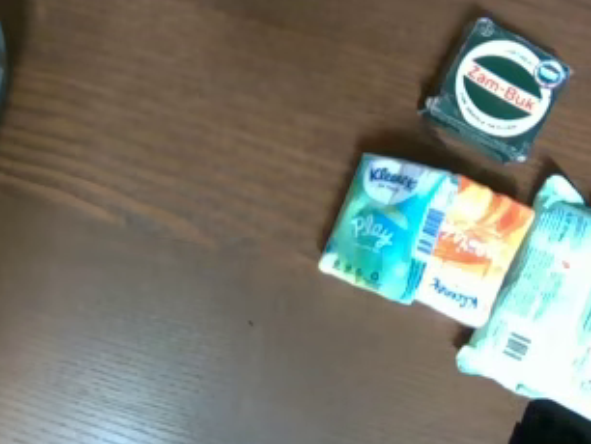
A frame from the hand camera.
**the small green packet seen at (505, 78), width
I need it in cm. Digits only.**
6.3

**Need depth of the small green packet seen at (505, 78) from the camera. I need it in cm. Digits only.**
35.8

